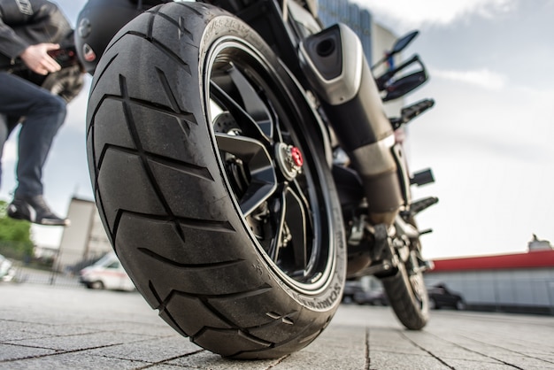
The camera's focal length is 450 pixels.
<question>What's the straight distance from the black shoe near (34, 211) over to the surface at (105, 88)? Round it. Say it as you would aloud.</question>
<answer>forty-four inches</answer>
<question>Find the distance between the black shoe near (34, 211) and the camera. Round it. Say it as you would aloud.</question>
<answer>seventy-nine inches</answer>
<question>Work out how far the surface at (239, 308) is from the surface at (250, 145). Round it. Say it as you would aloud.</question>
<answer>twenty-three inches</answer>
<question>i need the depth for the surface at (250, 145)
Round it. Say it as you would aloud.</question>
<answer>fifty-nine inches</answer>
